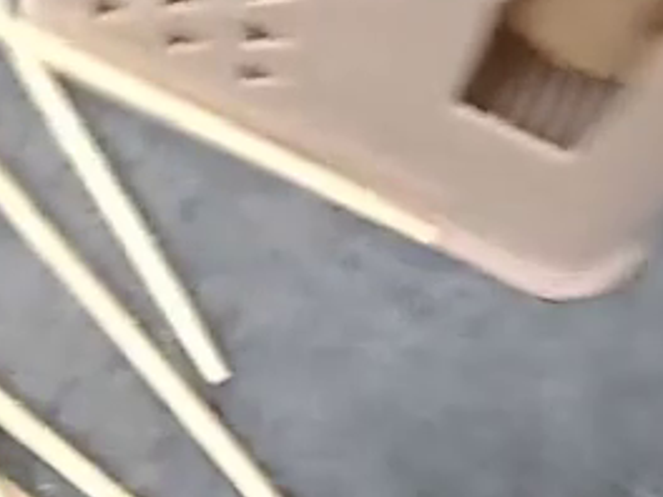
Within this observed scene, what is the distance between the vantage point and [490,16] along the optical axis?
6.63 inches

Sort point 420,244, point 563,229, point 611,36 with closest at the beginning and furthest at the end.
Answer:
point 611,36, point 563,229, point 420,244

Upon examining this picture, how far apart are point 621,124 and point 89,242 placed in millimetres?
114

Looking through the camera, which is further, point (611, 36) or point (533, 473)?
point (533, 473)

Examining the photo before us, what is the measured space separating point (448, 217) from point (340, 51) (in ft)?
0.182

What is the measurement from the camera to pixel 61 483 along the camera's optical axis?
0.222 metres

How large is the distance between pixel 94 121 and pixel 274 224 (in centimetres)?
4.6

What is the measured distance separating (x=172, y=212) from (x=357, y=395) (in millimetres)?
56

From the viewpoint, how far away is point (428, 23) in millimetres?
175

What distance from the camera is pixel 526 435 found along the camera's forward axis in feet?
0.772

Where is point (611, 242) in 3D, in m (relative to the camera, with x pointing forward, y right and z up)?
(0.224, 0.053, 0.001)

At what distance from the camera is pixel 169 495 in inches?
8.80

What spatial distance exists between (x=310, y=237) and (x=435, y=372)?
3.9 centimetres

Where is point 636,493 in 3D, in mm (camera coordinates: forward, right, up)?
(234, 62, -50)

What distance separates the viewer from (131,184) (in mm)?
244

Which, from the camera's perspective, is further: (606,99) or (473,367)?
(473,367)

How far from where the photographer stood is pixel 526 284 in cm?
24.2

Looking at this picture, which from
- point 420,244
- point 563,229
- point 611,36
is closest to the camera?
point 611,36

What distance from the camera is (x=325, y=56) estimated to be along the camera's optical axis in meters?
0.198

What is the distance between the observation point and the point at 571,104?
0.615ft

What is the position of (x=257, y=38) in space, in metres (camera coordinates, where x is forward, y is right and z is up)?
(0.204, -0.013, 0.037)

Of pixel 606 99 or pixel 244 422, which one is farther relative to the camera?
pixel 244 422
